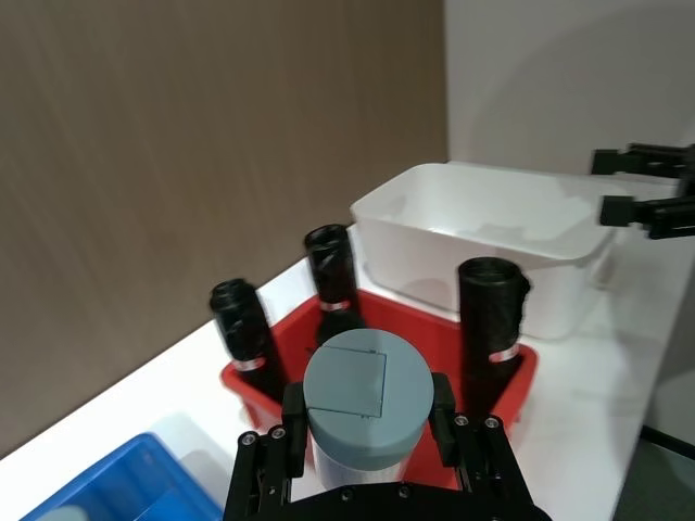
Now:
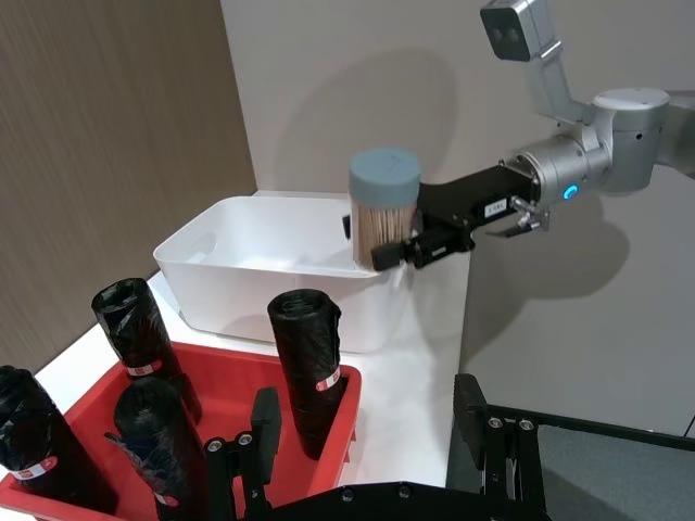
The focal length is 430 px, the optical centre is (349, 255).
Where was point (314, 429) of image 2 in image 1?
[479, 398]
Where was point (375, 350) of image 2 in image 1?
[556, 338]
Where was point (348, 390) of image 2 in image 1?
[522, 369]
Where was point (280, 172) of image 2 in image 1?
[476, 143]
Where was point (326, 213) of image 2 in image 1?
[519, 189]
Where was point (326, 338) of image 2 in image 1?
[511, 310]
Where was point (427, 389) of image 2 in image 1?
[612, 393]
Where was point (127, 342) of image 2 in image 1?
[326, 279]
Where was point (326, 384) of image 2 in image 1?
[500, 357]
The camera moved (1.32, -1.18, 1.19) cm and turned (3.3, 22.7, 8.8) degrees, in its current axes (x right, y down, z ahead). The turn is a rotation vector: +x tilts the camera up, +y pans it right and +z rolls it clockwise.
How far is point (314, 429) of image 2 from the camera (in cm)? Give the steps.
In image 1: (479, 398)
Lens distortion: small
Without the rotation = (479, 398) rotated by (-3.3, -22.7, -8.8) degrees = (328, 410)
Shift in y = 410 - 429 = -19 px
Pixels from centre = 410 - 255 = 155 px
Depth = (focal length × move down - pixels from centre × move ahead) / shift = (430 × (-1.18) - 155 × 1.19) / (-19) = (-507.4 - 184.45) / (-19) = -691.85 / (-19) = 36.4 cm
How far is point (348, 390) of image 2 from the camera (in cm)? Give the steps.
In image 1: (522, 369)
Lens distortion: small
Without the rotation = (522, 369) rotated by (-3.3, -22.7, -8.8) degrees = (361, 372)
Shift in y = 372 - 390 = -18 px
Pixels from centre = 372 - 255 = 117 px
Depth = (focal length × move down - pixels from centre × move ahead) / shift = (430 × (-1.18) - 117 × 1.19) / (-18) = (-507.4 - 139.23) / (-18) = -646.63 / (-18) = 35.9 cm
